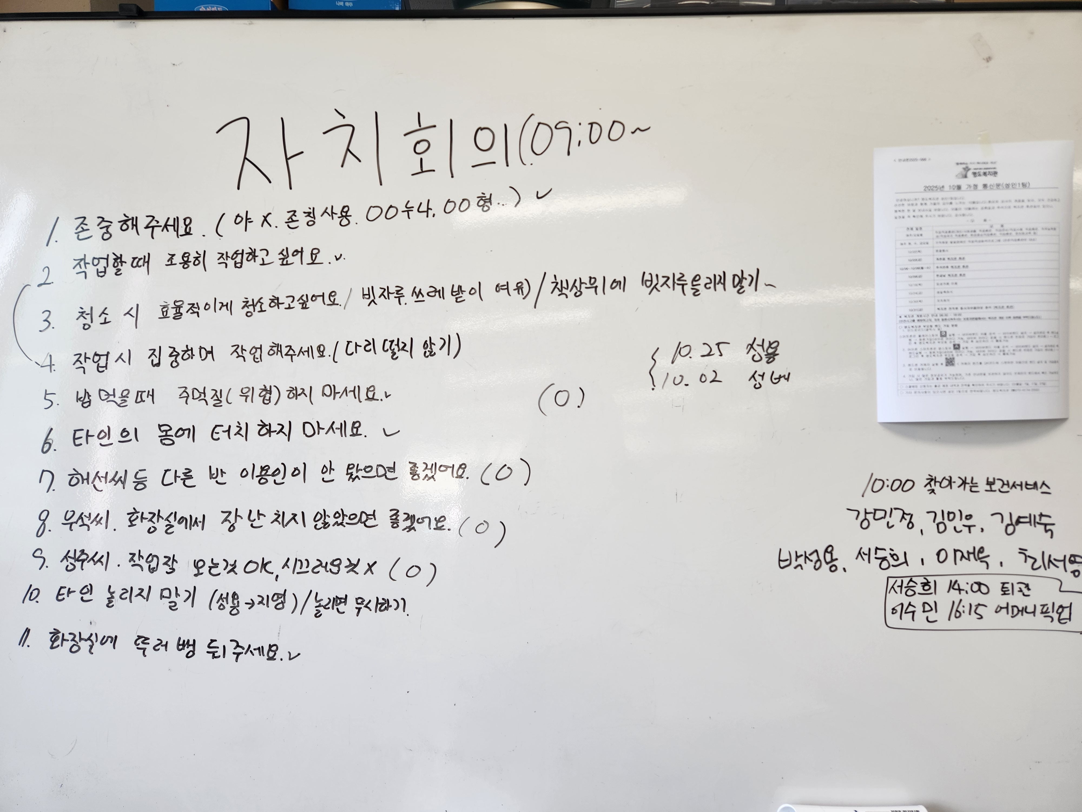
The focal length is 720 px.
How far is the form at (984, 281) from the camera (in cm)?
77.1
